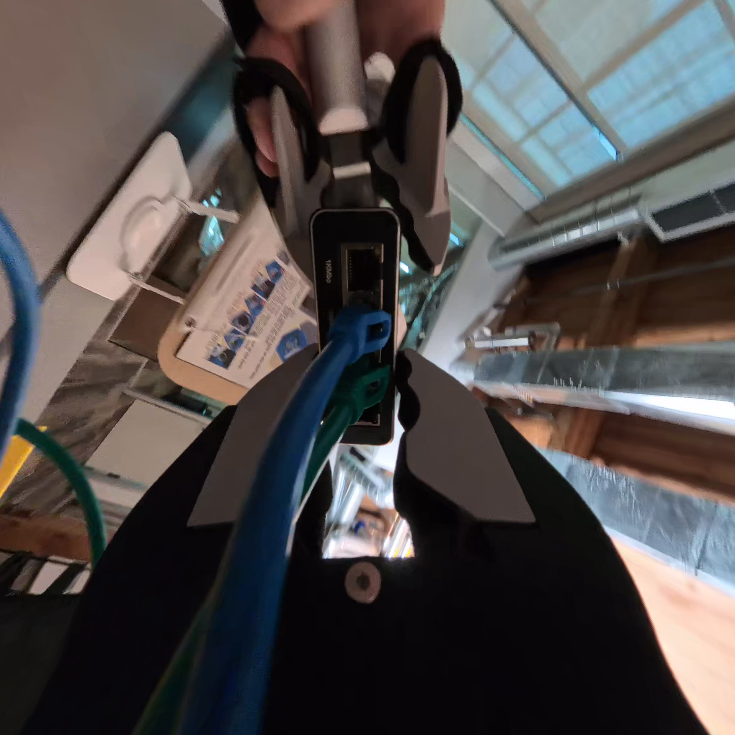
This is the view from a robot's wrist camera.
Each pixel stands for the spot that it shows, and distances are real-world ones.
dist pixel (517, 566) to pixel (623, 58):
11 feet
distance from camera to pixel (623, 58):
7 feet
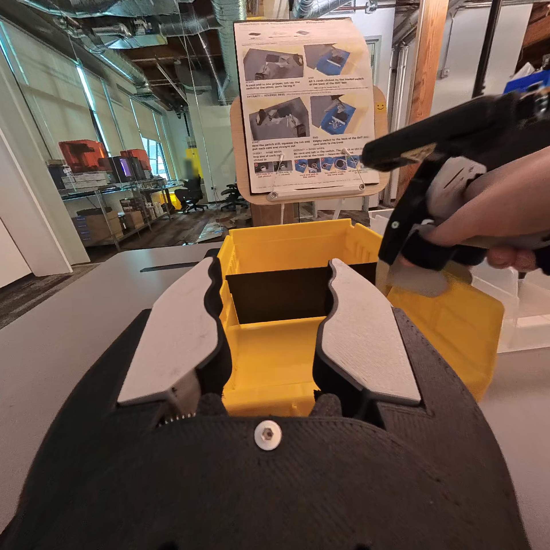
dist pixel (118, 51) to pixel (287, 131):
17 feet
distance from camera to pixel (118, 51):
12 feet
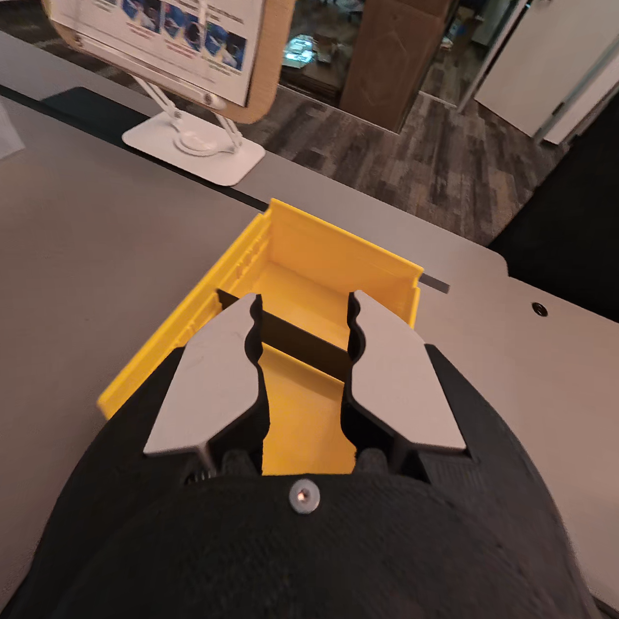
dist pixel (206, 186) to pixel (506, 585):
2 feet
